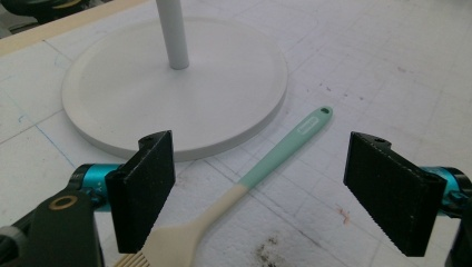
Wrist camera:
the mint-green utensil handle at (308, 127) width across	13 mm.
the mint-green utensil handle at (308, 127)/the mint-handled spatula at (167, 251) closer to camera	The mint-handled spatula.
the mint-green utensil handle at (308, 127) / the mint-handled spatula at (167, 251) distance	133 mm.
